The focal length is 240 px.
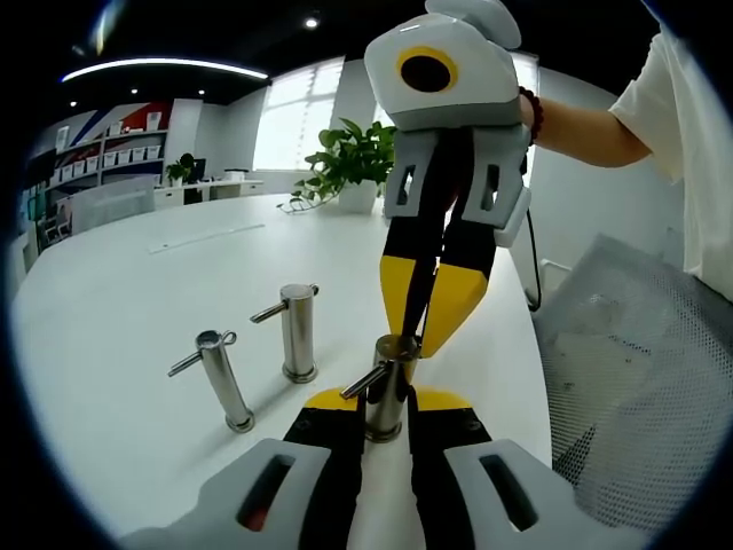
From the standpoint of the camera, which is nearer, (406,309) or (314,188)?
(406,309)

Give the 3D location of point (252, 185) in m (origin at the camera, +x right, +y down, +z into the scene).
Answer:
(-1.740, -1.253, 2.694)

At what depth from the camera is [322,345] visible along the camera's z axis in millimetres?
187

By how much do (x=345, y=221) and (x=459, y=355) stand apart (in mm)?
564

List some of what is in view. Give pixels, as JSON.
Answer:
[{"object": "cotter pin", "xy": [364, 379]}, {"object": "bench", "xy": [139, 298]}]

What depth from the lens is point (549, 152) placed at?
1.699 meters

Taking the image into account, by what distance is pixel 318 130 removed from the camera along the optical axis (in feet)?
8.985

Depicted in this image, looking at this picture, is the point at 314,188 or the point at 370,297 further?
the point at 314,188

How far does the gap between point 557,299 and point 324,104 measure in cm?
349.9

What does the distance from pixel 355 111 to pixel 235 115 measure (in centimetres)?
310.8

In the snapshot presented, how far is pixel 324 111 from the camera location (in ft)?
8.609

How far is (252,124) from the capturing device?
3207 mm

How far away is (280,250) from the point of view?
37.8 cm

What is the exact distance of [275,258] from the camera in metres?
0.343

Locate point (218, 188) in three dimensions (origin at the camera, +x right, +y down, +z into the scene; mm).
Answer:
(-2443, -1343, 2772)

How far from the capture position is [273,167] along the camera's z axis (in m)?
3.244

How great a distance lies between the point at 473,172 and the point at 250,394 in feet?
0.605
